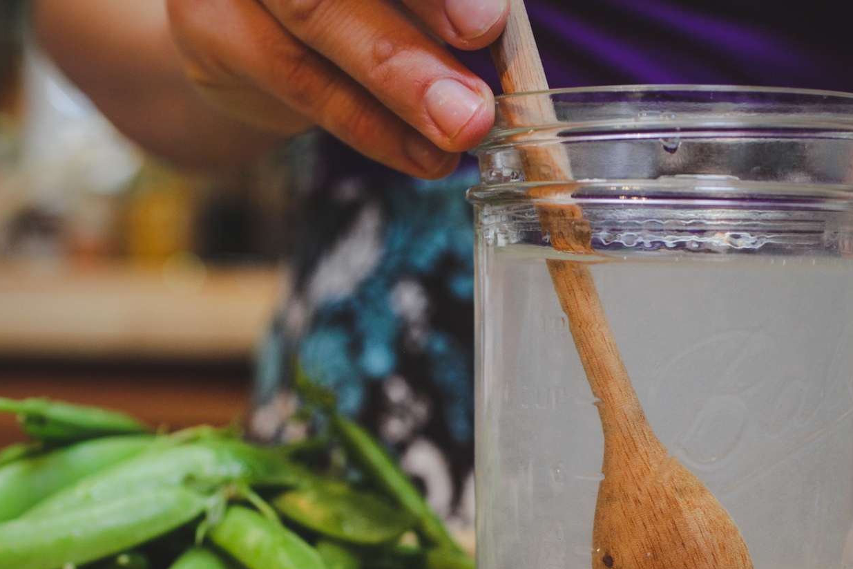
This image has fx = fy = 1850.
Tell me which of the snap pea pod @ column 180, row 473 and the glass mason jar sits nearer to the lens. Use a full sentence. Of the snap pea pod @ column 180, row 473 and the glass mason jar, the one in front from the camera's view is the glass mason jar.
